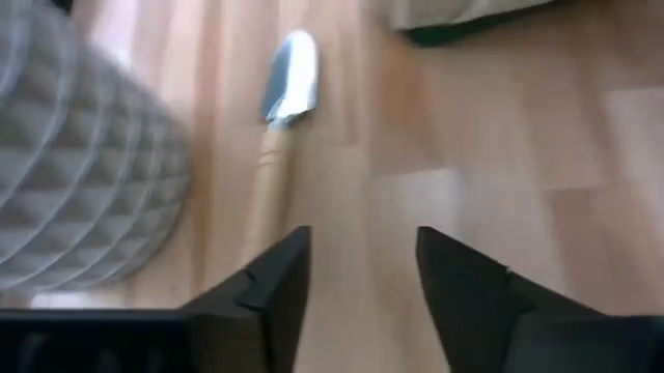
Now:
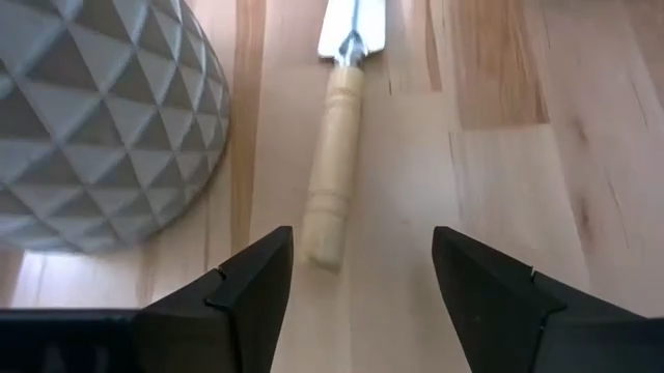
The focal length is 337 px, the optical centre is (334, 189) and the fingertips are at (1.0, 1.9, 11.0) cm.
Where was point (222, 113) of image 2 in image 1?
[181, 172]
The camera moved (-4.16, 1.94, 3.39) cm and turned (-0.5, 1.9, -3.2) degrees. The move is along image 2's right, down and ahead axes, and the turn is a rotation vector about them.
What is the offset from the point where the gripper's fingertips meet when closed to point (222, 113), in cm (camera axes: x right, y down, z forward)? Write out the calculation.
Same point in image 1: (181, 172)
Lens distortion: small
Corrected for the turn = (181, 172) rotated by (0.5, -1.9, 3.2) degrees = (169, 160)
Parallax in x = 169 − 222 = -53 px
Pixels from centre = 169 − 334 = -165 px
Depth = (focal length × move right − pixels from centre × move ahead) ÷ parallax = (337 × (-4.16) − (-165) × 3.39) ÷ (-53) = (-1401.92 − (-559.35)) ÷ (-53) = -842.57 ÷ (-53) = 15.9 cm
Right of the camera = (x − centre x) × depth ÷ focal length = (222 − 334) × 15.9 ÷ 337 = -5.3 cm
Down from the camera = (y − centre y) × depth ÷ focal length = (113 − 189) × 15.9 ÷ 337 = -3.6 cm
From the fingertips = (right, down, depth) − fingertips = (-5.3, -3.6, 15.9) − (1.0, 1.9, 11.0) = (-6.3, -5.5, 4.9) cm
Is that point where the fingertips would close? no
